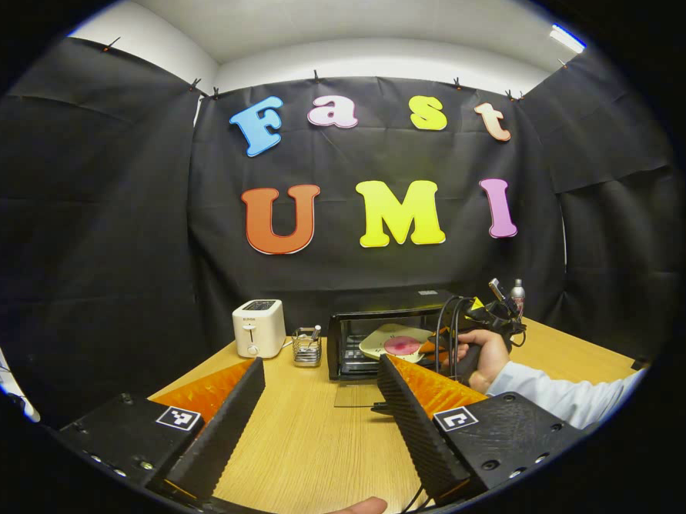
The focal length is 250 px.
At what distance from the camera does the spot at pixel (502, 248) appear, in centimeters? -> 82.5 cm
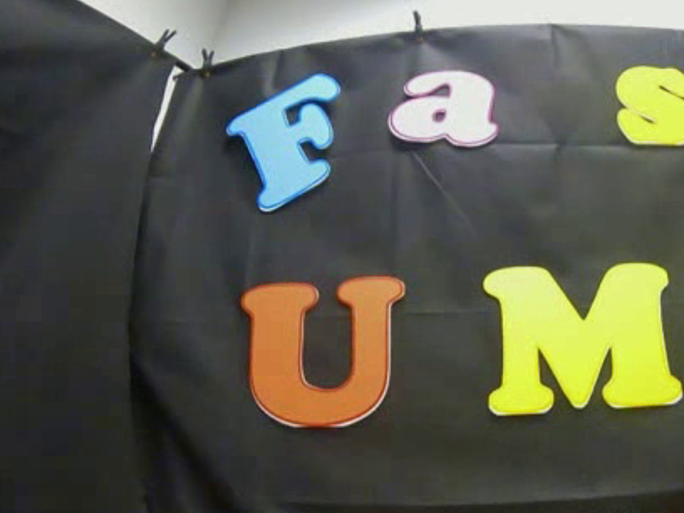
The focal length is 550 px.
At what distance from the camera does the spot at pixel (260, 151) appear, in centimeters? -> 111.1 cm
